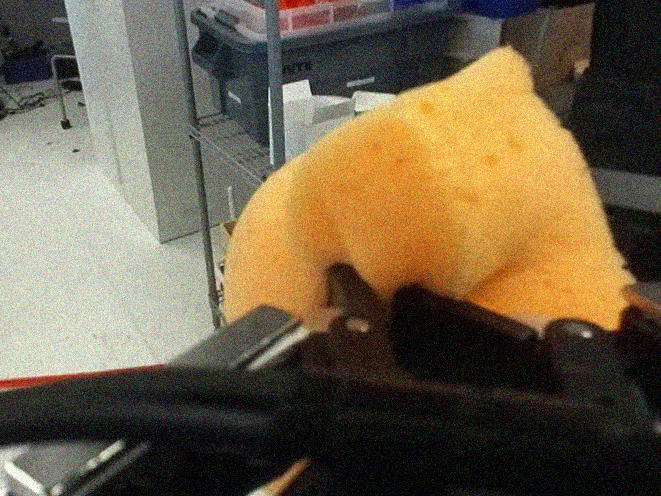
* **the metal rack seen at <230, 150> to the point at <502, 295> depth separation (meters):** 1.45
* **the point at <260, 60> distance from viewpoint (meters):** 1.40
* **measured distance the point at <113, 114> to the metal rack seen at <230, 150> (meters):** 1.01
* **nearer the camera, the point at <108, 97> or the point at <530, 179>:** point at <530, 179>
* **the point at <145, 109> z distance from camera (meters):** 2.06
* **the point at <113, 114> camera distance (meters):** 2.36
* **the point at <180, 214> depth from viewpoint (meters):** 2.34
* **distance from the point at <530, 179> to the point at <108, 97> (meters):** 2.43
